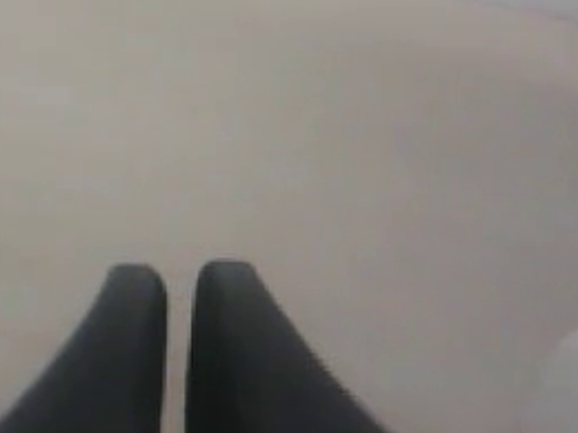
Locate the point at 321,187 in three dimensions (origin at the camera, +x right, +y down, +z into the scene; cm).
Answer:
(1.4, -1.3, 49.5)

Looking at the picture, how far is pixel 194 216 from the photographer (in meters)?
0.450

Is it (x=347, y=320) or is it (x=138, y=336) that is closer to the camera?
(x=138, y=336)

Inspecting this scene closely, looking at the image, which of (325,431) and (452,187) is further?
(452,187)

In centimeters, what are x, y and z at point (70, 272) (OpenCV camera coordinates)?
(-8.0, 2.0, 40.0)

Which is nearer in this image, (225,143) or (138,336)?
(138,336)

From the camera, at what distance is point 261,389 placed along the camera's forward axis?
9.0 cm

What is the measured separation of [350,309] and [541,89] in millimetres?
272

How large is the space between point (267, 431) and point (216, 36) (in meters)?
0.510

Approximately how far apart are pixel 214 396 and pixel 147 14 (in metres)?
0.501

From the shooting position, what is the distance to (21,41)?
51.3 cm

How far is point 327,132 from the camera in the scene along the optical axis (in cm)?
53.6

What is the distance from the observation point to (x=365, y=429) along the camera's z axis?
0.084m

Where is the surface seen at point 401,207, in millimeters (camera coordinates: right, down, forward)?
(50, -4, 503)

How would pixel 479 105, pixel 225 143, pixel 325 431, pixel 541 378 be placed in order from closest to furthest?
pixel 325 431, pixel 541 378, pixel 225 143, pixel 479 105

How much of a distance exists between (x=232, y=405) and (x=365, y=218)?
0.401 m

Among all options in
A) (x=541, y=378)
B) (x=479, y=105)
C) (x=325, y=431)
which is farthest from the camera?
(x=479, y=105)

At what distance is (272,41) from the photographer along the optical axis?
0.596 meters

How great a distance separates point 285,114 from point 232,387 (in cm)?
45.1

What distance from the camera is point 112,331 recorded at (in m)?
0.099

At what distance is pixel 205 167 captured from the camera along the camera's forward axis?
1.571ft

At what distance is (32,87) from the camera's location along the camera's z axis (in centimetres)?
48.5

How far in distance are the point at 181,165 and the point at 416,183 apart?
11.8 centimetres
